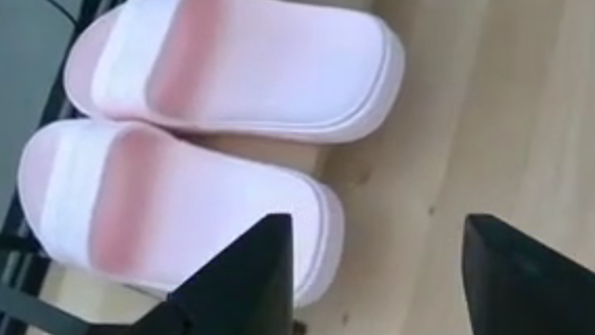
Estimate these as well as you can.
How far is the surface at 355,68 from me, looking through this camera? about 14.7 in
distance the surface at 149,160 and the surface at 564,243 about 9.6 in
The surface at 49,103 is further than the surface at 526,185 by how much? about 60.3 in
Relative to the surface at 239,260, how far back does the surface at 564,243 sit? about 11.0 in
